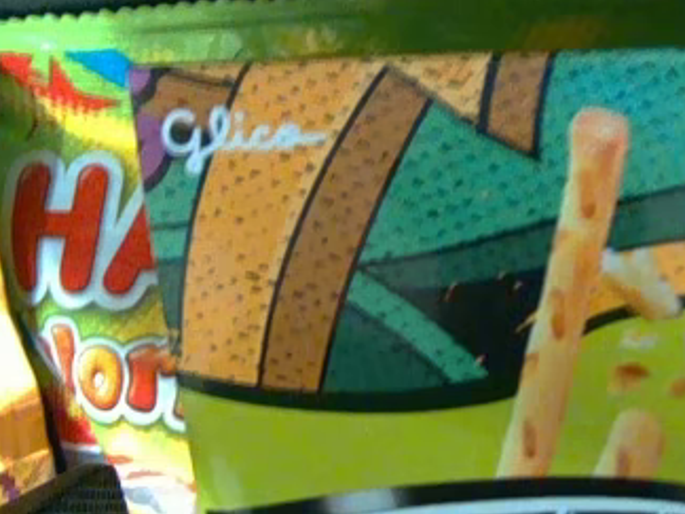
**Is the distance from the camera to the spot at (153, 396) smaller than the distance from the camera to the spot at (142, 104)? Format: JSON**
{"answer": false}

**Work out how far the spot at (231, 72) is from the camera's viewpoint. Give it in inches. Format: JSON**
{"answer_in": 2.5}

**Say the depth of the spot at (91, 390). Give it in inches. Format: JSON**
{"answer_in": 4.9}

